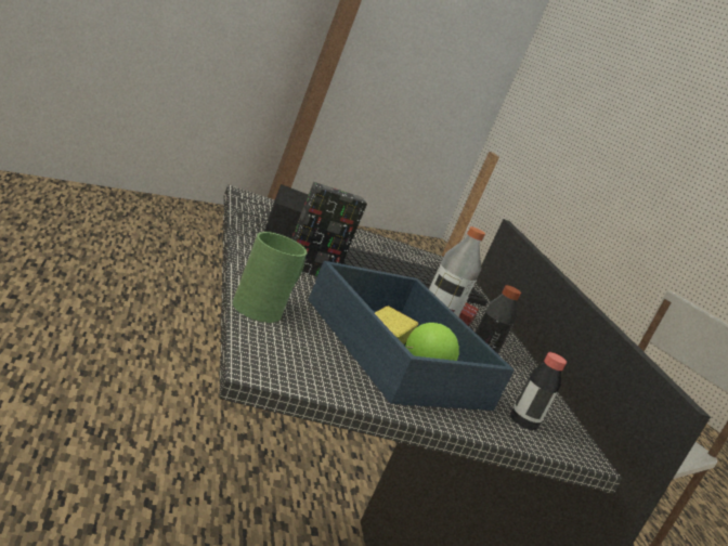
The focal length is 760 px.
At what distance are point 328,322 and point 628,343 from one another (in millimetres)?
516

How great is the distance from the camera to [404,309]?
137.7 centimetres

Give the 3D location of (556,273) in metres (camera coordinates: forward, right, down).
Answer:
(1.571, 0.402, 0.001)

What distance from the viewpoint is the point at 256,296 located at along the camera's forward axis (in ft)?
3.687

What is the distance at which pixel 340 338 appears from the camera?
118.5 centimetres

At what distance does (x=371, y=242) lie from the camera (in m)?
1.752

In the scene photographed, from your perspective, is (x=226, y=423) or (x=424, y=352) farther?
(x=226, y=423)

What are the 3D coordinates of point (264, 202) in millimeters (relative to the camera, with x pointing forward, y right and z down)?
(1715, -222, -159)

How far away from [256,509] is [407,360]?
3.939ft

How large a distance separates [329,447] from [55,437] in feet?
2.757

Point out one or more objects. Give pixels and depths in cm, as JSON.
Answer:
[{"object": "bottle", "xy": [458, 272], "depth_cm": 131.4}, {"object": "box", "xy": [327, 225], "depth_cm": 136.8}]

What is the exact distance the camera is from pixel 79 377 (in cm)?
231.2

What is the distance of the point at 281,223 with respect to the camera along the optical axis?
1464 mm

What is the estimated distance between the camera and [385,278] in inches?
52.33

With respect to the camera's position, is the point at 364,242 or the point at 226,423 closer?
the point at 364,242

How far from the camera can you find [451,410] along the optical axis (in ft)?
3.643

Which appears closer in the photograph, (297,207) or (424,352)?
(424,352)

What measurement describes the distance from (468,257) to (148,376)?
148.2cm
